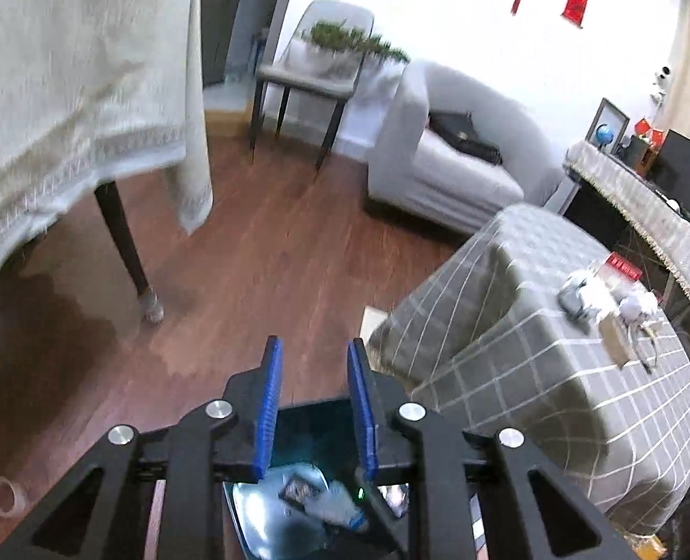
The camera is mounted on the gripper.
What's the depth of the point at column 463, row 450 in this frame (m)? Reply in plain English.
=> 0.07 metres.
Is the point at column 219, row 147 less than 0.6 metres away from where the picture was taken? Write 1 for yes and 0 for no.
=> 0
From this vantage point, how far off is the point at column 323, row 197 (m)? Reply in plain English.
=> Roughly 1.32 metres.
